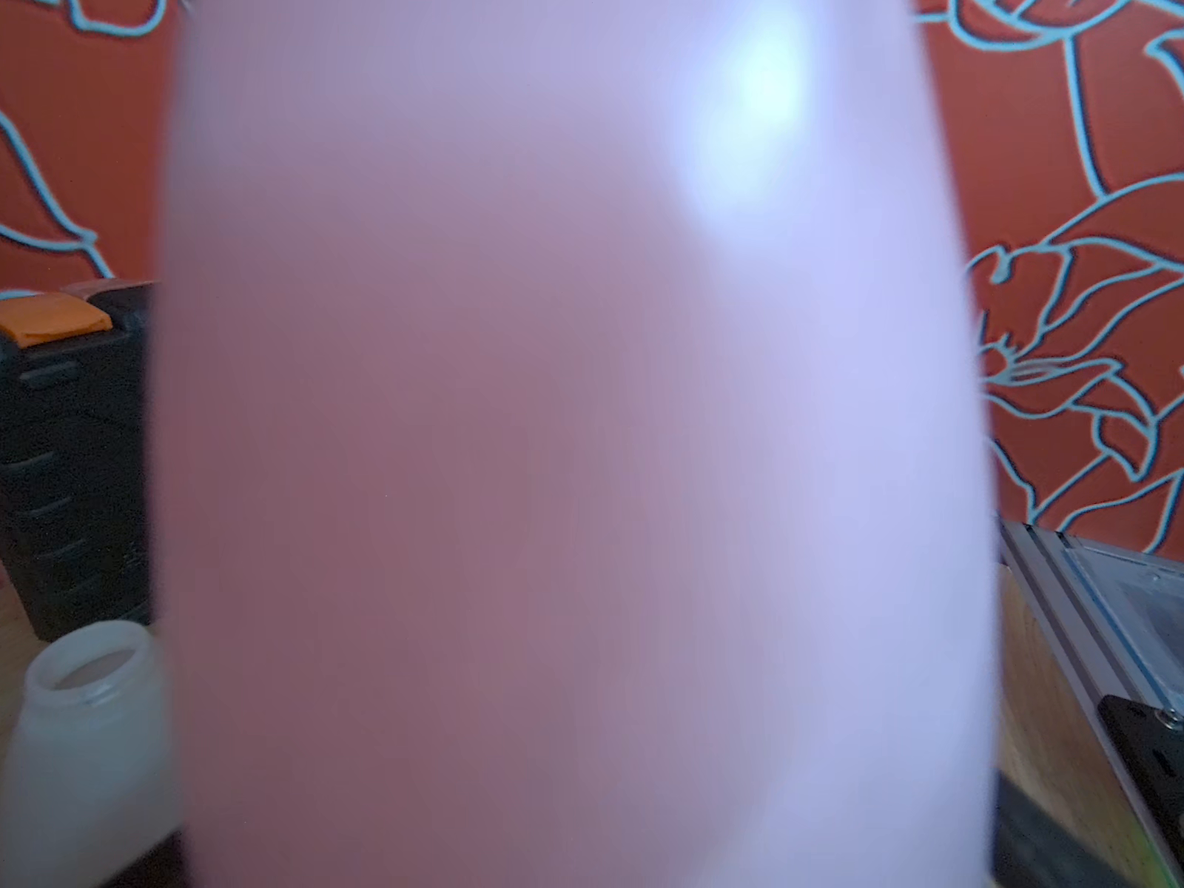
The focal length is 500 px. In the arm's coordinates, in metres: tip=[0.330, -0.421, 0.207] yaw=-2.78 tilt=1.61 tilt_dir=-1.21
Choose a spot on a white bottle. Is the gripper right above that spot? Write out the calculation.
White bottle: at (91, 806)
Going straight down, the gripper lands: below the image
Gap right in the image: about -0.149 m
Gap up in the image: about 0.021 m
Image right, in the arm's axes = (cos(yaw), sin(yaw)) = (cos(-2.78), sin(-2.78)) = (-0.935, -0.354)
Image up, in the arm's axes = (-sin(yaw), cos(yaw)) = (0.354, -0.935)
Move = gap right * image right + gap up * image up = -0.149 * (-0.935, -0.354) + 0.021 * (0.354, -0.935) = (0.147, 0.033) m
New position = tip + move = (0.330, -0.421) + (0.147, 0.033) = (0.477, -0.388) m
Distance to move = sqrt(0.147^2 + 0.033^2) = 0.151 m
Lined up (within 0.02 m)? 0.151 >= 0.02, so no
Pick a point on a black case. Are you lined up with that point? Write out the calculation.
Black case: at (71, 547)
Going straight down, the gripper lands: below the image
Gap right in the image: about -0.289 m
Gap up in the image: about 0.147 m
Image right, in the arm's axes = (cos(yaw), sin(yaw)) = (cos(-2.78), sin(-2.78)) = (-0.935, -0.354)
Image up, in the arm's axes = (-sin(yaw), cos(yaw)) = (0.354, -0.935)
Move = gap right * image right + gap up * image up = -0.289 * (-0.935, -0.354) + 0.147 * (0.354, -0.935) = (0.322, -0.035) m
New position = tip + move = (0.330, -0.421) + (0.322, -0.035) = (0.652, -0.456) m
Distance to move = sqrt(0.322^2 + (-0.035)^2) = 0.324 m
Lined up (within 0.02 m)? 0.324 >= 0.02, so no
